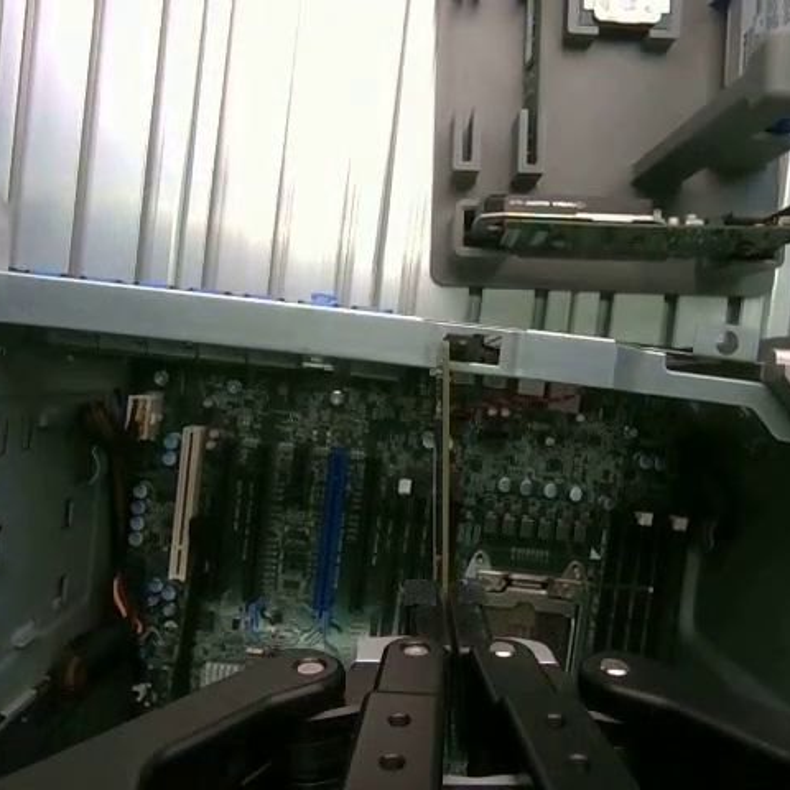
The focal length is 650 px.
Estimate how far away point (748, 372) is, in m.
0.241
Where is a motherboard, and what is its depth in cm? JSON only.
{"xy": [295, 492], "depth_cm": 37.0}
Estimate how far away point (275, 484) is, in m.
0.370
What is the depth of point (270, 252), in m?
0.384
